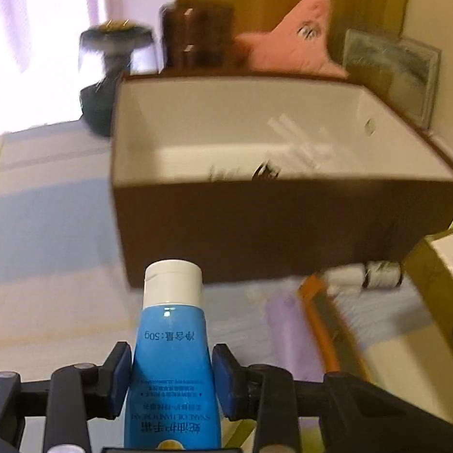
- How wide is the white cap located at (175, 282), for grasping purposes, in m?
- 0.026 m
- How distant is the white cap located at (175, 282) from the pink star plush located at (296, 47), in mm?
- 490 mm
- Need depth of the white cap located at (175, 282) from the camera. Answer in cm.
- 15.8 cm
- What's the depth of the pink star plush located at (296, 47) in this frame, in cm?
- 45.6 cm
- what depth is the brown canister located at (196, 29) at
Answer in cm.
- 41.4 cm
